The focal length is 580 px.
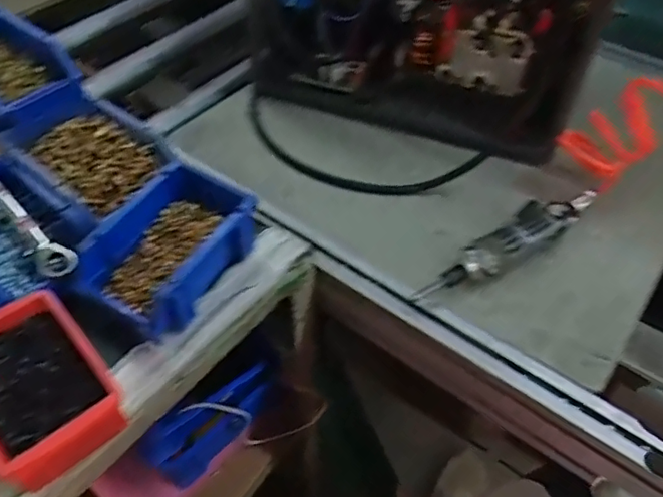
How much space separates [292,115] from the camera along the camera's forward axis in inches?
32.72

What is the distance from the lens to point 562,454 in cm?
56.4

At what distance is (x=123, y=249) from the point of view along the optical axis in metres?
0.56

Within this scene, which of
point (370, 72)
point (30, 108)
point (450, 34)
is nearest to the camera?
point (30, 108)

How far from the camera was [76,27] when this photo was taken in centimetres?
101.4

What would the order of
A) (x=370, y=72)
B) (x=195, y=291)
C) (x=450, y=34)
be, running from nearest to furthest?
(x=195, y=291), (x=450, y=34), (x=370, y=72)

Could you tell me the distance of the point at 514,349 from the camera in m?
0.57

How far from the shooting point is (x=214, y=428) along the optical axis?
0.77 meters

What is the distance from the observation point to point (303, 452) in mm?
1314

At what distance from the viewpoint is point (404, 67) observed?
33.00 inches

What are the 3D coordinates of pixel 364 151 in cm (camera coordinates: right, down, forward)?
(4.8, -13.9, 82.8)

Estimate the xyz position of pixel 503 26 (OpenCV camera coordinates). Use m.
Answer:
(0.214, -0.277, 0.719)

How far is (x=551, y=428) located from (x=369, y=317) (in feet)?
0.70

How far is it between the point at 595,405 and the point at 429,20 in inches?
20.23

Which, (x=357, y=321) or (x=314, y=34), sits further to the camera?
(x=314, y=34)

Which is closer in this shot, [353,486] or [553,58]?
[553,58]

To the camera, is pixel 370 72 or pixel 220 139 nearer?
pixel 220 139

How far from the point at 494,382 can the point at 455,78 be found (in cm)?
44.3

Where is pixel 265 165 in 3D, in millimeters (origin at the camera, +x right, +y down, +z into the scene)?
(-85, -106, 738)

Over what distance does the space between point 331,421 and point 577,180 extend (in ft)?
2.57

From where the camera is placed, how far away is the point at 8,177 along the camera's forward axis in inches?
22.74

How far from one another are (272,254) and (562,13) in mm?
413

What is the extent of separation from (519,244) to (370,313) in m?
0.18
